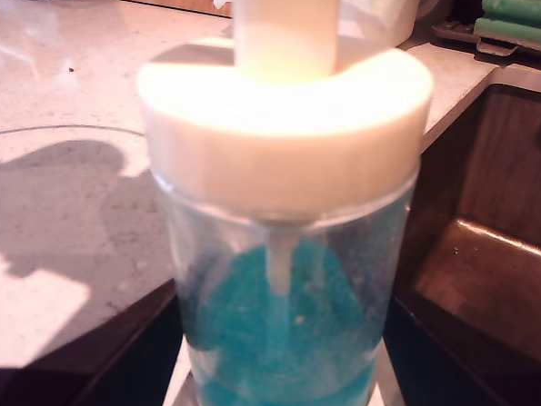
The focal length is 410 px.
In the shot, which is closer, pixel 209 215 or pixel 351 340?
pixel 209 215

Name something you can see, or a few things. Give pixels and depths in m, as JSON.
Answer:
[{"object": "wide white cap", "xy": [284, 134], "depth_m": 0.064}, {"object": "white push-top", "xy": [284, 25], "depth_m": 0.069}]

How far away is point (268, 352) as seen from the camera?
95mm

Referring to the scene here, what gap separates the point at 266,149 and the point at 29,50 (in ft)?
1.710

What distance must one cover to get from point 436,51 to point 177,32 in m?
0.324

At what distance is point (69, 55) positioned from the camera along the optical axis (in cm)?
46.0

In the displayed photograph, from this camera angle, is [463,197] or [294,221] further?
[463,197]

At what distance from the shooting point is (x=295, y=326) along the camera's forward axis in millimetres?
90

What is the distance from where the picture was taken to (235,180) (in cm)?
6.9

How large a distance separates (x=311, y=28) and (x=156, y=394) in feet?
0.306

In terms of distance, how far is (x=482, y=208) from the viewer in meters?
0.531

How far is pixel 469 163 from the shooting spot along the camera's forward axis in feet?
1.650

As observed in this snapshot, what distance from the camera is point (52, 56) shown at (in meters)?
0.457

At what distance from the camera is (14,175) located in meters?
0.263

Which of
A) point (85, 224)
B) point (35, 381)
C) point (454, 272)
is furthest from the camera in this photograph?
point (454, 272)

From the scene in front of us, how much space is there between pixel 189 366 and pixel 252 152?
119 millimetres

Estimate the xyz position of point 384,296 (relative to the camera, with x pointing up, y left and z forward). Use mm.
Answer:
(-23, -28, 102)

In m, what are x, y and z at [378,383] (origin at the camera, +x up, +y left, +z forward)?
(-0.065, -0.039, 0.150)
